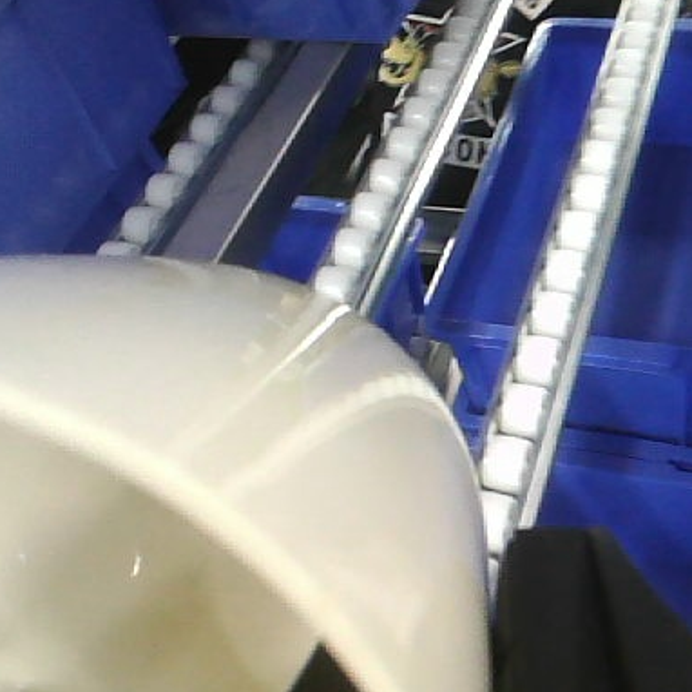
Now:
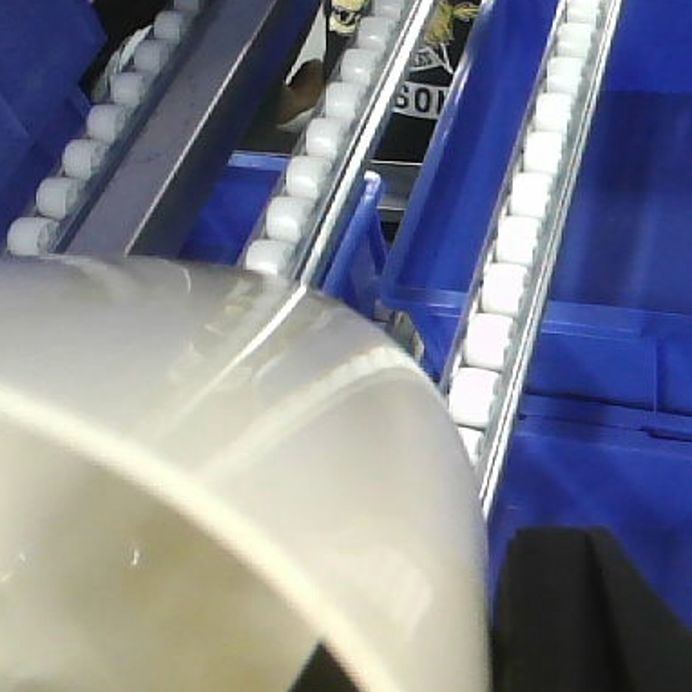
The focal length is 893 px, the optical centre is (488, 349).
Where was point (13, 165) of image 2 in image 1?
[100, 194]
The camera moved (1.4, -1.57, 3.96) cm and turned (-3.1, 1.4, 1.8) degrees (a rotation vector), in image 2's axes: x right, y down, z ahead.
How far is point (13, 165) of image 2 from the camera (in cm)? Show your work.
Same point in image 1: (100, 194)
Lens distortion: small
With the camera's turn undone = (100, 194) rotated by (3.1, -1.4, -1.8) degrees = (64, 155)
Shift in x = 64 − 13 = 51 px
Pixels from centre = 64 − 488 = -424 px
Depth = (focal length × move right − pixels from centre × move ahead) ÷ shift = (893 × 1.4 − (-424) × 3.96) ÷ 51 = (1250.2 − (-1679.04)) ÷ 51 = 2929.24 ÷ 51 = 57.4 cm
